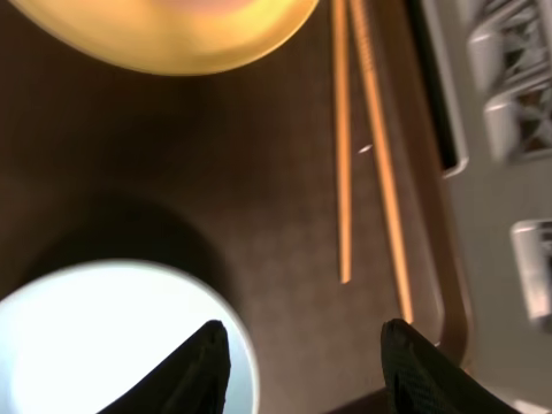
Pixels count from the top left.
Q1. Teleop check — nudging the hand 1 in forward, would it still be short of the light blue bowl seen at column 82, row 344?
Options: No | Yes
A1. Yes

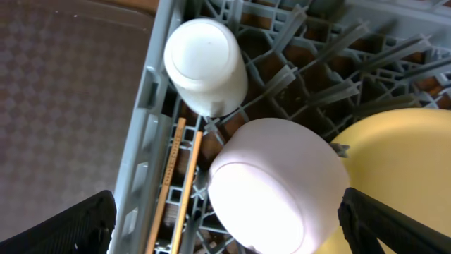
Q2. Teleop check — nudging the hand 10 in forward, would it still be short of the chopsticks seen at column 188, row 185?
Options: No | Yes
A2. No

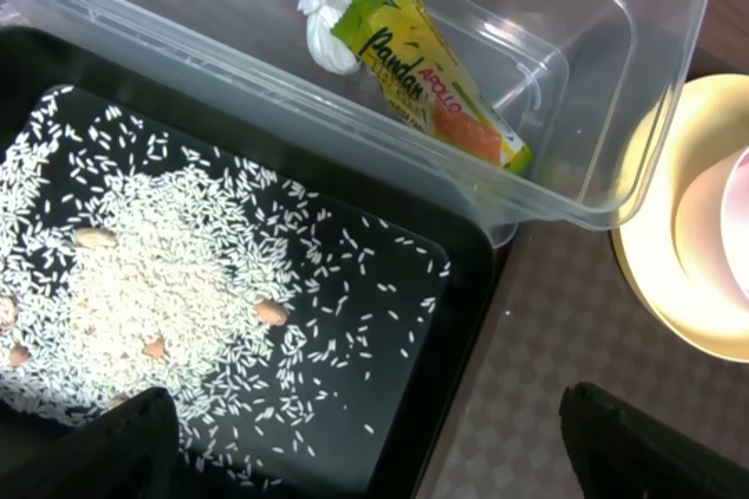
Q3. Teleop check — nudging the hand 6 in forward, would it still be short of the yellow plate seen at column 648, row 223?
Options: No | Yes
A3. Yes

